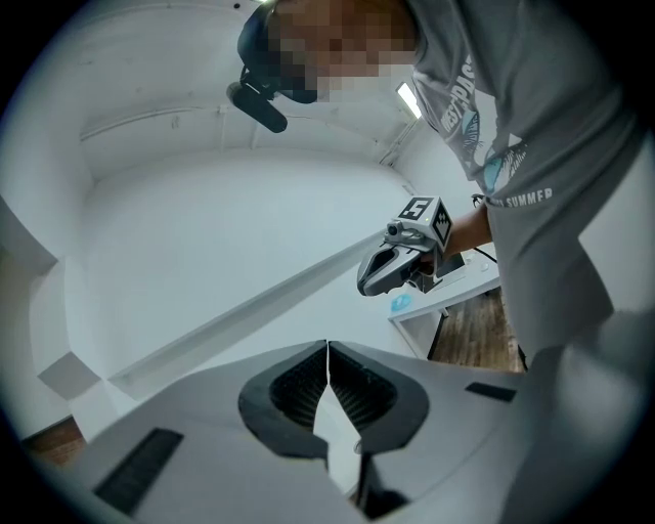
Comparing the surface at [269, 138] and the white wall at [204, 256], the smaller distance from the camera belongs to the white wall at [204, 256].
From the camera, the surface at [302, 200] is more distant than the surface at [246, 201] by twenty-seven centimetres.
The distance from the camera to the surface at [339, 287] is one hundred eighteen centimetres.
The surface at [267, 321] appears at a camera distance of eighty-two centimetres.
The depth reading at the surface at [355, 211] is one hundred fifty-two centimetres.
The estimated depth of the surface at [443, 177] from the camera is two hundred seventy centimetres.
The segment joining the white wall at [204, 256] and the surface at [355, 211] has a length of one hundred thirty-four centimetres.
